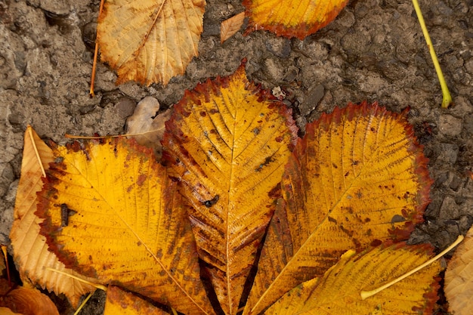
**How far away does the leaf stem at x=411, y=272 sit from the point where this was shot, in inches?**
13.7

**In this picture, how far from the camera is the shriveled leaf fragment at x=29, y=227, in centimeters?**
38.4

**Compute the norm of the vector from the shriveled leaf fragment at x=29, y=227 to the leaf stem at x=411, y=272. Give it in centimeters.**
21.2

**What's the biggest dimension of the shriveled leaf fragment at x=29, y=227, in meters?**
0.106

